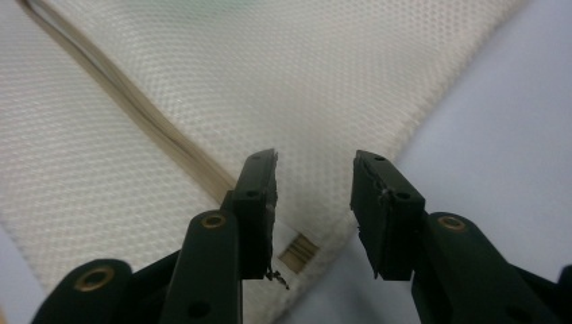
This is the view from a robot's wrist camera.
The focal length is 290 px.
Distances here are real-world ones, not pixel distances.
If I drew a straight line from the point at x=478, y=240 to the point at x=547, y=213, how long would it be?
roughly 0.098 m
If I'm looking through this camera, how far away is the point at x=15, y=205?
roughly 0.128 m
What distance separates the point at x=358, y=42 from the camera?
roughly 0.178 m
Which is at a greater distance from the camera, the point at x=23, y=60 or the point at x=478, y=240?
the point at x=23, y=60
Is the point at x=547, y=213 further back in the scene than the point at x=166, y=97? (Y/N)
N
